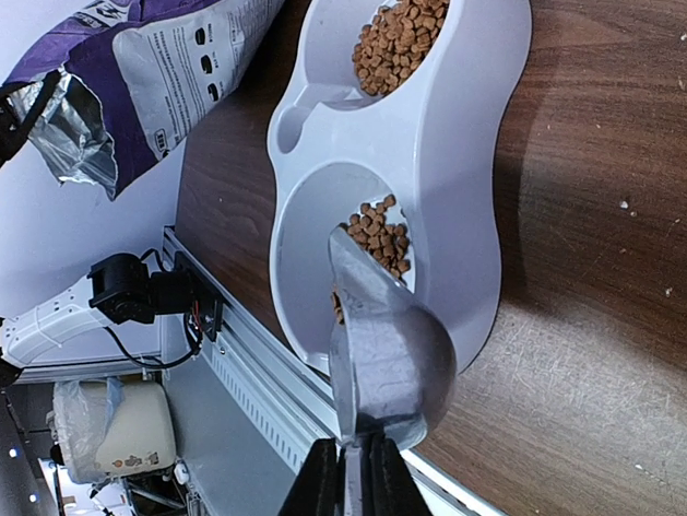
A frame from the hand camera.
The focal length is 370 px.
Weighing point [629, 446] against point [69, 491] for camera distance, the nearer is point [629, 446].
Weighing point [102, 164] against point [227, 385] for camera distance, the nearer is point [102, 164].
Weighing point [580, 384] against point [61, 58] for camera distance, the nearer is point [580, 384].
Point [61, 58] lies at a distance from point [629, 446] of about four hundred twenty-eight millimetres.
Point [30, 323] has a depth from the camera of three hundred eighty-one millimetres.
